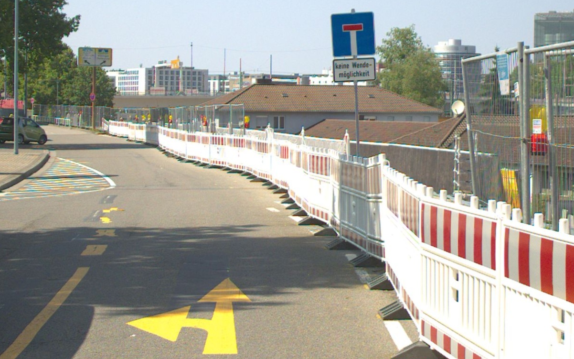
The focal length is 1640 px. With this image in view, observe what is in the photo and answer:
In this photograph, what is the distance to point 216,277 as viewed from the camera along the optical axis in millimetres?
16320

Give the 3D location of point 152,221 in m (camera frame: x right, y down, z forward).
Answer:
(-2.03, 0.63, 24.78)

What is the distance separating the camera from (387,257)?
1618 centimetres

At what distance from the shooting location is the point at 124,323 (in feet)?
41.8

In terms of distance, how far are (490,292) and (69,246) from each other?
11794 mm

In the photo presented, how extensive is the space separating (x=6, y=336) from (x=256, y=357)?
2.28m

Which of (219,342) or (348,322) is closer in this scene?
(219,342)

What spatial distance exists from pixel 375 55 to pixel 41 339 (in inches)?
445

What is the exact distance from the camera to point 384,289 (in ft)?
48.3

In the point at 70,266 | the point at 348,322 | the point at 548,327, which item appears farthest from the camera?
the point at 70,266

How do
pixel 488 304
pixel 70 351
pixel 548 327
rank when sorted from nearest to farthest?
pixel 548 327
pixel 488 304
pixel 70 351

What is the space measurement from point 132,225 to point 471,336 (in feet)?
48.4

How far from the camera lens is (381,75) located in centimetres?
2246

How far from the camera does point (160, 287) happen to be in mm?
15368

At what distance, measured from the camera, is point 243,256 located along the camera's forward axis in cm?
1839

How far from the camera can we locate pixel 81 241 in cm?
2093

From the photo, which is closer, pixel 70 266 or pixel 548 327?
pixel 548 327

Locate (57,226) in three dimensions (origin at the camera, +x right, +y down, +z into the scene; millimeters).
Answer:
(-3335, 673, 23821)

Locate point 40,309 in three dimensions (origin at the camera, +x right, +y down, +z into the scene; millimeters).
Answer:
(-2072, 1079, 13773)

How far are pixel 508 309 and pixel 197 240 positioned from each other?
41.1 feet

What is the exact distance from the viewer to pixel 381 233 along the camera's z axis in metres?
17.0

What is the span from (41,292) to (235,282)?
6.02ft

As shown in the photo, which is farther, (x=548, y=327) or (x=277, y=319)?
(x=277, y=319)
